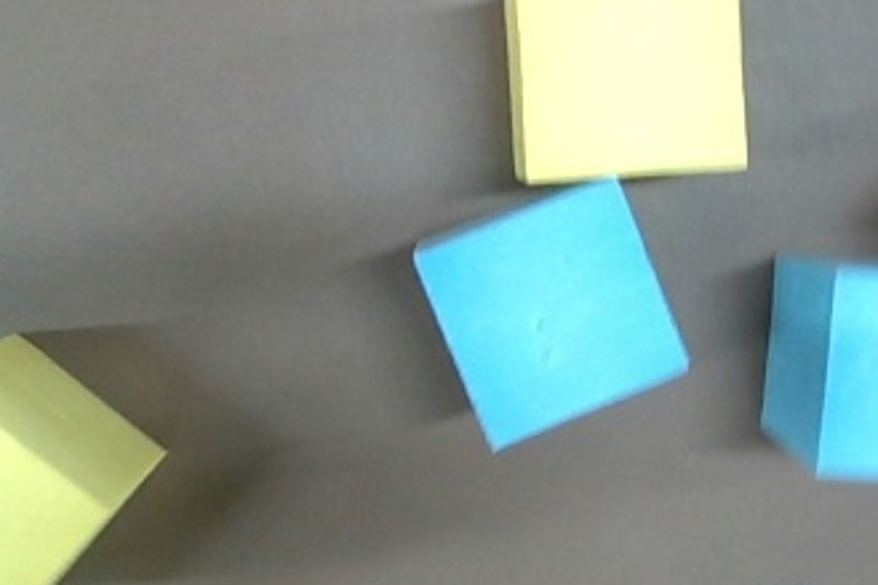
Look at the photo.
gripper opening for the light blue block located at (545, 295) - 6 cm
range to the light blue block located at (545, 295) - 29 cm
